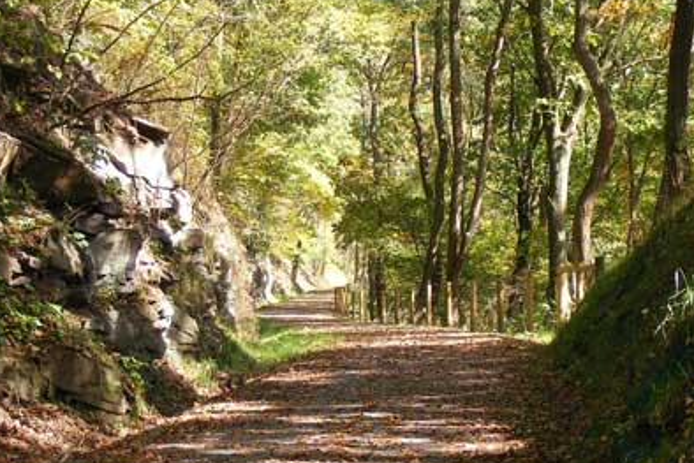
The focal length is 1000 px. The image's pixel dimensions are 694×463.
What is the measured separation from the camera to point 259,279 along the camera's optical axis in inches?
2142

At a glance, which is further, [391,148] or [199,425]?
[391,148]

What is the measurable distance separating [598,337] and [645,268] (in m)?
1.15

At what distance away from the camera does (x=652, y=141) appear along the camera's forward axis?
94.8ft

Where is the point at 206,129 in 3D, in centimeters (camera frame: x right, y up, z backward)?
(-381, 278, -2718)

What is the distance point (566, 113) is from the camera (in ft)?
77.0

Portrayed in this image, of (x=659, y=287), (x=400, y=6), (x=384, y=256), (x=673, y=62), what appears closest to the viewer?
(x=659, y=287)

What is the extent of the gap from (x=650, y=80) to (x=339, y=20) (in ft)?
35.5

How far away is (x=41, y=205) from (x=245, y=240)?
2594 centimetres

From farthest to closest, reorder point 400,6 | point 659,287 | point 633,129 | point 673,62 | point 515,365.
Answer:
point 400,6, point 633,129, point 515,365, point 673,62, point 659,287

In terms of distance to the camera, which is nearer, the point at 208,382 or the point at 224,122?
the point at 208,382

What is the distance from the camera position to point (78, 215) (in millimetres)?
11914

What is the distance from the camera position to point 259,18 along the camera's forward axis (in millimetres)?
18987

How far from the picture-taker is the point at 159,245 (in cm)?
1420

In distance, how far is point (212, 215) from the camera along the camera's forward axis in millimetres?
22498

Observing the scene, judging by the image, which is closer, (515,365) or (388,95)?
(515,365)

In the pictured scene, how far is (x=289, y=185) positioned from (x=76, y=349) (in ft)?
74.2

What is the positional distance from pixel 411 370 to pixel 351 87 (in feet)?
70.9

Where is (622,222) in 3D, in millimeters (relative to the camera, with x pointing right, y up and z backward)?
(10220, 324, -37132)

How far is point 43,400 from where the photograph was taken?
1006 centimetres

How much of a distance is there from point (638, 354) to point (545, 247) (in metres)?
25.8

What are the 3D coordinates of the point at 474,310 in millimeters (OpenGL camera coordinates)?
(3212, -1995, -25127)

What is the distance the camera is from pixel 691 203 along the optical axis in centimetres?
957
